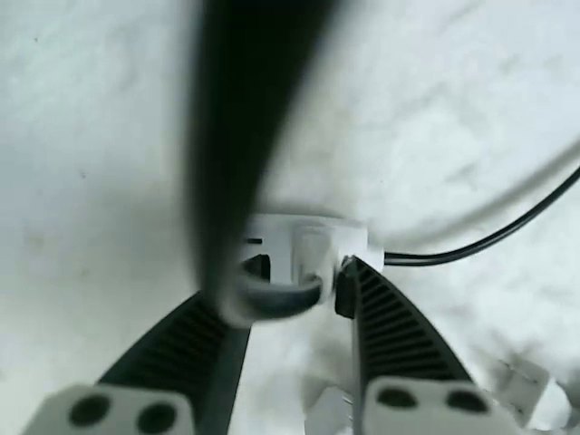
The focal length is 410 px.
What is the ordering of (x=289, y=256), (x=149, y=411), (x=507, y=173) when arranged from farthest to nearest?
(x=507, y=173) → (x=289, y=256) → (x=149, y=411)

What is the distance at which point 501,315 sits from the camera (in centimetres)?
16.4

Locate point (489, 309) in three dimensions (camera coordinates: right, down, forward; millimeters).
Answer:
(76, 36, 163)

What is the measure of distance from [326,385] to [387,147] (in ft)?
0.321

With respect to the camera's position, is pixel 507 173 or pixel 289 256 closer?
pixel 289 256

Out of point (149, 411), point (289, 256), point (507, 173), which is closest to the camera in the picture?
point (149, 411)

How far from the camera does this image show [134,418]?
0.070 metres

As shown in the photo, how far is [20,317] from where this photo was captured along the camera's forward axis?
6.27 inches

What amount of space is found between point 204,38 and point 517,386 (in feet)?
0.591

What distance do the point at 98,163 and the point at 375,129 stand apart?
0.105 metres

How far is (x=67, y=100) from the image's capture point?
0.150 m

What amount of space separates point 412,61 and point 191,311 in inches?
4.62

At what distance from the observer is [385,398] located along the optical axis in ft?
0.245

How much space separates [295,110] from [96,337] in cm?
11.7

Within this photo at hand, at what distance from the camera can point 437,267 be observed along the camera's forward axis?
0.161m

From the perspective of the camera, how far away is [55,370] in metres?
0.162

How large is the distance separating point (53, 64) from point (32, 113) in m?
0.020

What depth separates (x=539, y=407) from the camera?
15.4cm

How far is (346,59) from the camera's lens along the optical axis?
15.1cm

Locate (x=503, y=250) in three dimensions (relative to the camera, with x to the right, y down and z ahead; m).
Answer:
(0.080, 0.013, 0.161)

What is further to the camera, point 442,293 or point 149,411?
point 442,293

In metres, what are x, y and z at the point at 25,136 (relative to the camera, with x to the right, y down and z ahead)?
(-0.101, -0.030, 0.152)

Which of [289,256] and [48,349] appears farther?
[48,349]
